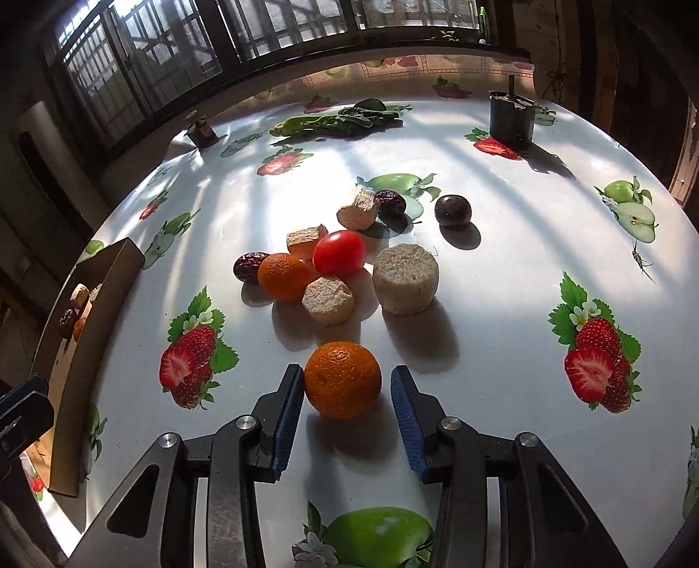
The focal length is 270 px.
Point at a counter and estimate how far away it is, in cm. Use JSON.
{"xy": [503, 306], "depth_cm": 13.4}
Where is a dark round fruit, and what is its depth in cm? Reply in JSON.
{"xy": [453, 210], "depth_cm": 16.0}
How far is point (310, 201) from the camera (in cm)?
22.7
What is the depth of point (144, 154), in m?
1.096
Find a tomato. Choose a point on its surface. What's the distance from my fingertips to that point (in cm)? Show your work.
Where the fingertips would meet: pixel (347, 375), depth ≈ 12.9 cm
Tomato: pixel (340, 252), depth ≈ 15.0 cm
Forward = object depth - fingertip depth = 15.0 - 12.9 = 2.1 cm
Right of the fingertips ≈ -0.4 cm
Down from the fingertips ≈ -6.4 cm
Total distance = sqrt(forward^2 + right^2 + down^2) = sqrt(2.1^2 + (-0.4)^2 + (-6.4)^2) = 6.7 cm
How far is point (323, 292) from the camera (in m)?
0.146
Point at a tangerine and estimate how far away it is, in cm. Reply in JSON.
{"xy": [342, 379], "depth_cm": 10.4}
